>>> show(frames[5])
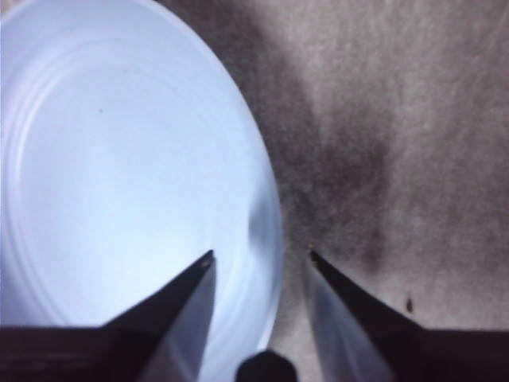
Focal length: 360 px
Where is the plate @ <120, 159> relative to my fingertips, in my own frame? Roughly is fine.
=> 0.07 meters left, then 0.03 meters up, then 0.05 meters forward
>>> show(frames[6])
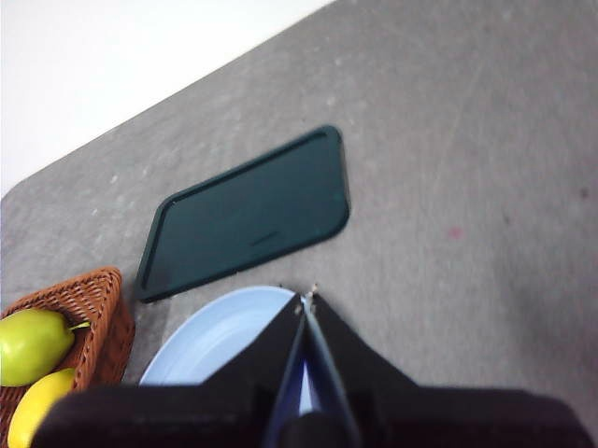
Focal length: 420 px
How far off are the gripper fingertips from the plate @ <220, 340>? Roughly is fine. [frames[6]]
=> 0.29 meters
